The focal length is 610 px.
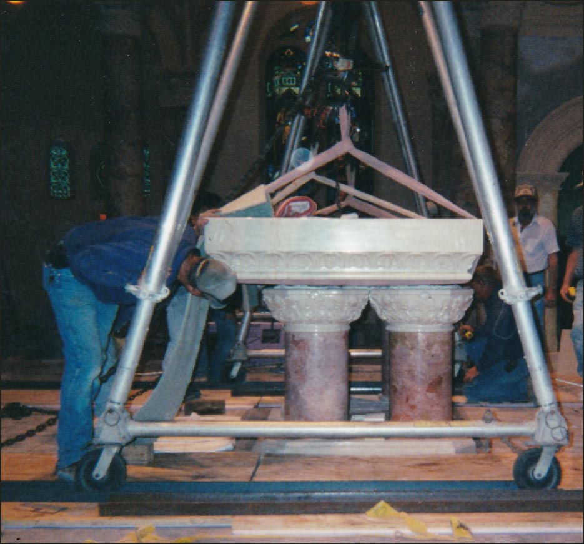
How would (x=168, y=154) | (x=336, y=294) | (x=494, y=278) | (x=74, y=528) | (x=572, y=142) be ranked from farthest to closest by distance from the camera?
1. (x=168, y=154)
2. (x=572, y=142)
3. (x=494, y=278)
4. (x=336, y=294)
5. (x=74, y=528)

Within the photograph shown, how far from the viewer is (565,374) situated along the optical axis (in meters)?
5.15

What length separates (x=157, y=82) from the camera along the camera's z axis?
10.2m

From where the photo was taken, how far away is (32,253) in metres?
10.0

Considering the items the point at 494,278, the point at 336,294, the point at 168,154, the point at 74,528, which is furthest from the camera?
the point at 168,154

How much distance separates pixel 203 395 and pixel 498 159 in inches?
171

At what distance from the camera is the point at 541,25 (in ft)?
27.1

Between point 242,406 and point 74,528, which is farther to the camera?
point 242,406

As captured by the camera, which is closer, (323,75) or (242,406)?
(323,75)

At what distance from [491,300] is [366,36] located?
7.19 m

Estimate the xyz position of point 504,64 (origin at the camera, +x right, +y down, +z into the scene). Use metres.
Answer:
(2.40, -2.34, 6.84)

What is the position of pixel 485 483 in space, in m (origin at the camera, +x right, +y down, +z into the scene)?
(0.75, 0.82, 2.36)

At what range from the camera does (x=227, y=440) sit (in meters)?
3.17

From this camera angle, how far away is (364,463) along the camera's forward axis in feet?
9.18

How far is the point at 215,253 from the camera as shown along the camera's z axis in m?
2.56

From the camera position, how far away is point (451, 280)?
2580mm

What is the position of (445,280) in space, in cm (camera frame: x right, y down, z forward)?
(66, 4, 259)

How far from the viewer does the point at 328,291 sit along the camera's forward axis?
9.38 feet

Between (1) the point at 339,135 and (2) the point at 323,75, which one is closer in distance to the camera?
(2) the point at 323,75

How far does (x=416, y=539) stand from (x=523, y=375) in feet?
8.08

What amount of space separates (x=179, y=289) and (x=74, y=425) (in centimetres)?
99

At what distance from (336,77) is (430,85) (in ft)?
22.5

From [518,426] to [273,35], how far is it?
29.9 feet
